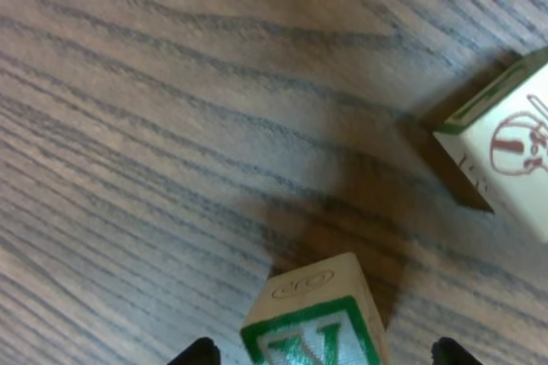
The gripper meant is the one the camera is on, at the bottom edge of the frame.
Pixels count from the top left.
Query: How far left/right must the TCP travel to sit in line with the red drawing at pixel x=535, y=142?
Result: Approximately 1.7 in right.
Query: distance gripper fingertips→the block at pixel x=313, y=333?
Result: 0.3 in, roughly.
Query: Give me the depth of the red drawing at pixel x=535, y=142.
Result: Roughly 3.1 in.
